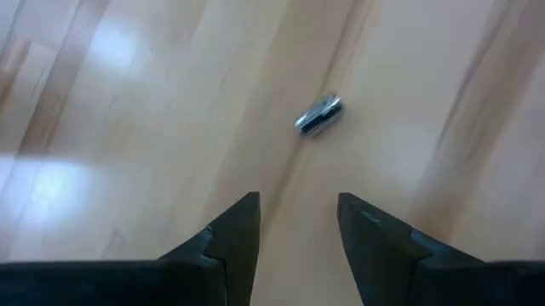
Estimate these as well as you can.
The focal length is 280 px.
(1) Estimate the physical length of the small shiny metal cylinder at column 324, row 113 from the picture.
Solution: about 2.3 centimetres
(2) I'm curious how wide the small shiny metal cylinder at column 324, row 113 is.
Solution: about 1.1 centimetres
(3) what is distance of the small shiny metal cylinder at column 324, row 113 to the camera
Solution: about 12.2 centimetres
